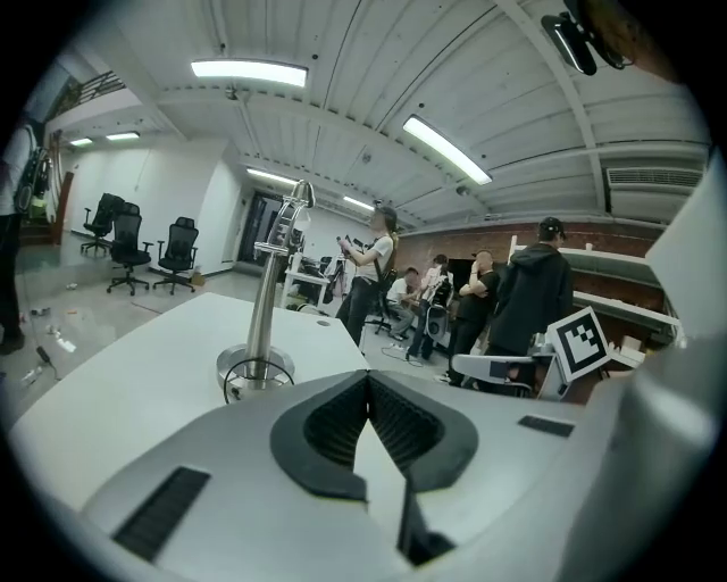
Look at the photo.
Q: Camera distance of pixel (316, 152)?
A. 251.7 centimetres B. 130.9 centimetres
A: A
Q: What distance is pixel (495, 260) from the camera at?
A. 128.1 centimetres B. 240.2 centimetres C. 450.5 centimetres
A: B
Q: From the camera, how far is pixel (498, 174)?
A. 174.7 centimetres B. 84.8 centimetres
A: A
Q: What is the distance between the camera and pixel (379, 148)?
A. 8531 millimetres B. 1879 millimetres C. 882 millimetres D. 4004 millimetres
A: B
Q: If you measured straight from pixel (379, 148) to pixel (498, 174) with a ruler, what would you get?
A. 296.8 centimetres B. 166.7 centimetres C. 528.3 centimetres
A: B
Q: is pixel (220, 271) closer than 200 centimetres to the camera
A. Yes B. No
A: B
